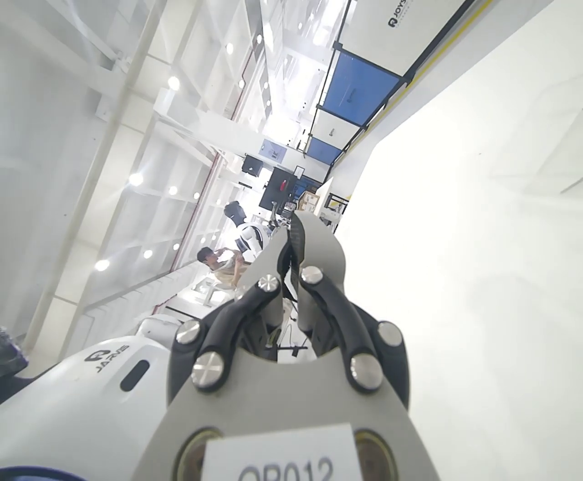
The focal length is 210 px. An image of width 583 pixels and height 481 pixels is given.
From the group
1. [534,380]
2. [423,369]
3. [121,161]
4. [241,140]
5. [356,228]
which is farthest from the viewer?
[241,140]

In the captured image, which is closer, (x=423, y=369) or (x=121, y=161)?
(x=423, y=369)

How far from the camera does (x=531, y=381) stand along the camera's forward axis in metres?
0.150

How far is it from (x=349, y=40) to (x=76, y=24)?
3027 mm

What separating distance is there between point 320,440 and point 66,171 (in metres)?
3.981

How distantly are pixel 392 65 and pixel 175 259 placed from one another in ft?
19.090

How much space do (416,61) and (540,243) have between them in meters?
3.125

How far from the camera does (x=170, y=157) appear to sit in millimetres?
3859

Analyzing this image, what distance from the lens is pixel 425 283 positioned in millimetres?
299

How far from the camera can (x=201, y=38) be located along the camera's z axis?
338.9 centimetres

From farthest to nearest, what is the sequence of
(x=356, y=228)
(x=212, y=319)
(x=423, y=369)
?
(x=356, y=228) > (x=423, y=369) > (x=212, y=319)

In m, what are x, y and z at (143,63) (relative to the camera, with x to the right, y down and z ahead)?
(-2.233, -2.213, 2.773)

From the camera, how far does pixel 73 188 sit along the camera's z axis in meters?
2.687

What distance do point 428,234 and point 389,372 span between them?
324mm

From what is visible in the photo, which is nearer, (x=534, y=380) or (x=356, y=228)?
(x=534, y=380)

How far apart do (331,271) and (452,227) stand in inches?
10.98

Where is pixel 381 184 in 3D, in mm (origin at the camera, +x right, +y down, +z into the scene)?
(228, -123, 613)

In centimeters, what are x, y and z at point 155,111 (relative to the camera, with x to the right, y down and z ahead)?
(-215.5, -163.6, 290.5)

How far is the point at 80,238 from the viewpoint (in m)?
2.826

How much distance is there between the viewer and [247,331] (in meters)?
0.074

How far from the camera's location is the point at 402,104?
8.535 feet

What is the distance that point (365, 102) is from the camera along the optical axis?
3.222m

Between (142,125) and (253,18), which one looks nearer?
(142,125)
